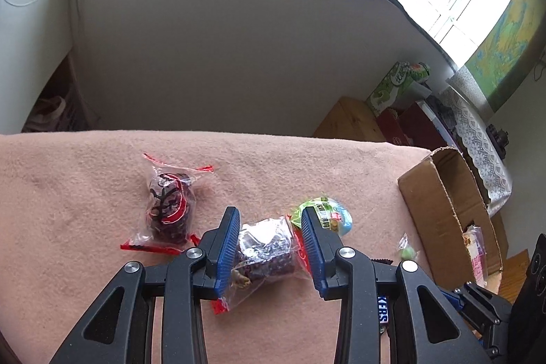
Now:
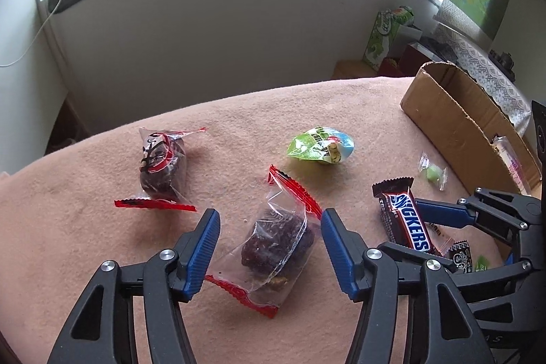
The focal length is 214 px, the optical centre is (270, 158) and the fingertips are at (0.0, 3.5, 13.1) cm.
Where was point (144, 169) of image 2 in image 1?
[156, 218]
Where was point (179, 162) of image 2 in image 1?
[190, 211]
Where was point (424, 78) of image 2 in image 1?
[428, 167]
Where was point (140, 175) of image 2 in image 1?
[148, 215]
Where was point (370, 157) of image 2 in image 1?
[359, 231]
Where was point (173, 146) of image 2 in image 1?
[186, 192]
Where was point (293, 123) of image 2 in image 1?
[301, 184]
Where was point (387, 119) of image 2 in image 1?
[382, 192]
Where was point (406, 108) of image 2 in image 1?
[402, 185]
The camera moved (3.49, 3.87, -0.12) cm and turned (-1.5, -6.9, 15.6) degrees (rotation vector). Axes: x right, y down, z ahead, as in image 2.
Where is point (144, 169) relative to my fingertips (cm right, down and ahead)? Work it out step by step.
In image 1: (156, 218)
Lens distortion: too large to triangulate
Depth by eye ≈ 11.4 cm
Right of the camera ≈ -7.7 cm
Down from the camera ≈ 0.7 cm
Offset = (right, down, depth) - fingertips = (-7.7, 0.7, 11.4) - (0.0, 3.5, 13.1) = (-7.7, -2.8, -1.7) cm
If I closed now, would that point be between the fingertips? no
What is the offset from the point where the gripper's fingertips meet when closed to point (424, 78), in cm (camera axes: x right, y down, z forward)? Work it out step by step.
In image 1: (428, 167)
Lens distortion: large, but it has little effect on this depth
Without the rotation = (428, 167) rotated by (1.5, 6.9, -15.6) degrees = (467, 111)
Parallax in x = 467 - 424 = 43 px
Pixels from centre = 467 - 270 = 197 px
Depth = (focal length × move right - pixels from centre × move ahead) / parallax = (214 × 3.49 - 197 × (-0.12)) / 43 = (746.86 - (-23.64)) / 43 = 770.5 / 43 = 17.9 cm
Right of the camera ≈ 17.0 cm
Down from the camera ≈ -8.8 cm
Offset = (right, down, depth) - fingertips = (17.0, -8.8, 17.9) - (0.0, 3.5, 13.1) = (17.0, -12.3, 4.8) cm
If I closed now, would that point be between the fingertips? no
